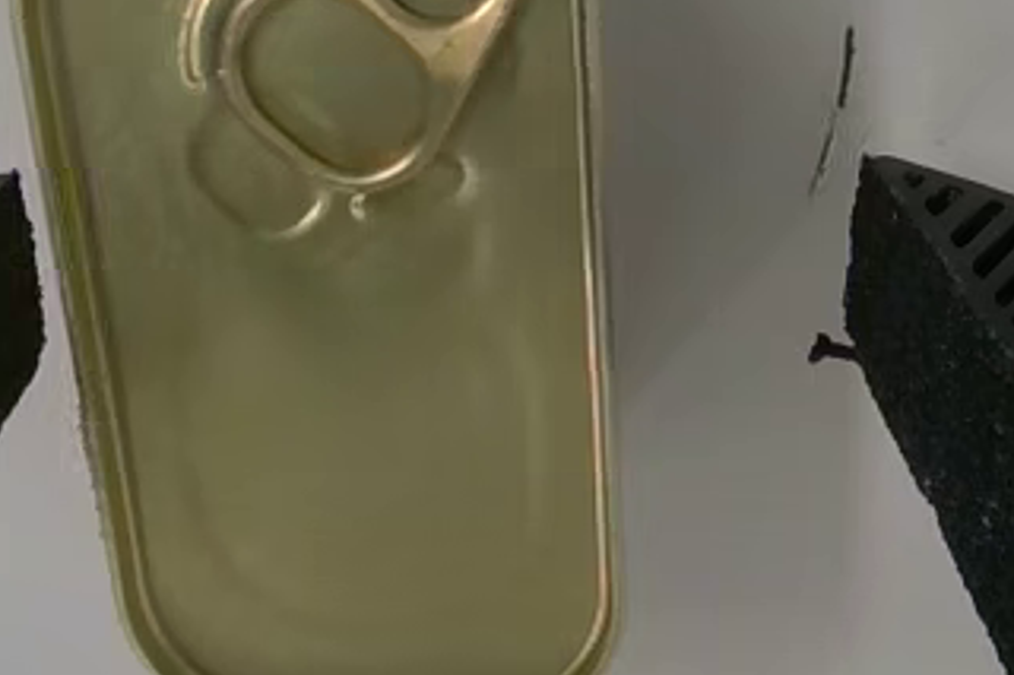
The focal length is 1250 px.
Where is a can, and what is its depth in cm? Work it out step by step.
Location: (308, 26)
Opposite edges: (63, 286), (601, 265)
Size in the image = √((601 − 63)² + (286 − 265)²) = 538 px
True size ≈ 5.6 cm
Distance from the camera = focal length × true size ÷ size in the image = 1250 × 5.6 ÷ 538 = 13.0 cm
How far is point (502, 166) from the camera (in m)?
0.13
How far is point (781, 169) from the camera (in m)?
0.17
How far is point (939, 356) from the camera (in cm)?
10.5
